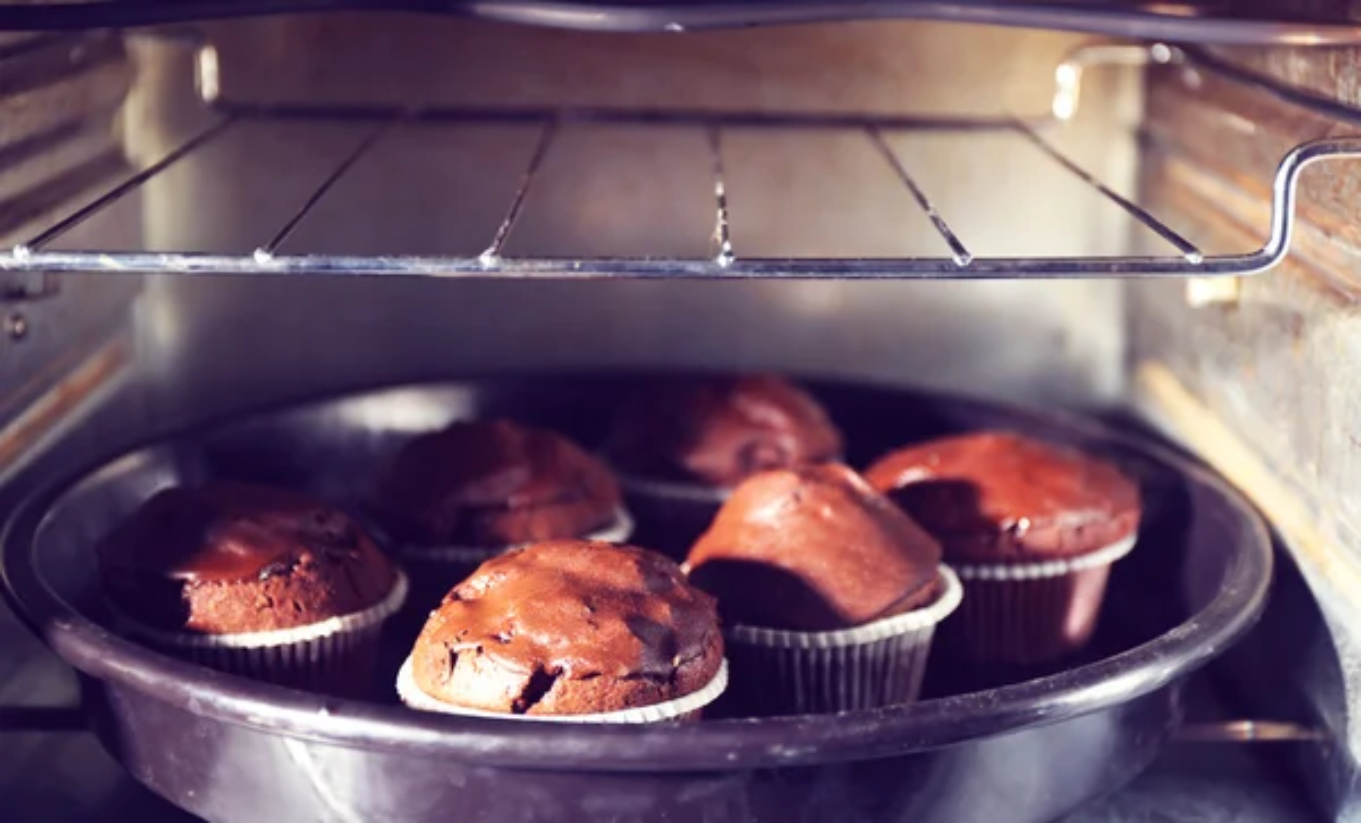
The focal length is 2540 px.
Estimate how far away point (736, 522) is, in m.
0.627
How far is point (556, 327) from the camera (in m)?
0.775
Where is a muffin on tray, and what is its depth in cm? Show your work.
Position in the image: (570, 640)
Endpoints: (411, 651), (720, 633)
Apparent span = √((720 − 411)² + (651 − 633)²) = 310 px
Physical span ≈ 6.8 cm
Depth = focal length × physical span ÷ apparent span = 2540 × 6.8 ÷ 310 = 55.7 cm
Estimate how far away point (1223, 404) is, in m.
0.687
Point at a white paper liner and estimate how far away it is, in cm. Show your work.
Position in the image: (602, 717)
Endpoints: (402, 701), (713, 701)
Apparent span = 713 − 402 = 311 px
Physical span ≈ 6.8 cm
Depth = focal length × physical span ÷ apparent span = 2540 × 6.8 ÷ 311 = 55.5 cm
